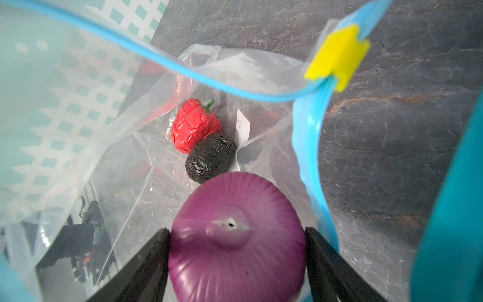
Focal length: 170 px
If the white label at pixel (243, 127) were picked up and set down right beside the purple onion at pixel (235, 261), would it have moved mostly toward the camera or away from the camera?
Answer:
Toward the camera
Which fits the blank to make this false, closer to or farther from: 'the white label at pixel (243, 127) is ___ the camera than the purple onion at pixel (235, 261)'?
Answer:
Closer to
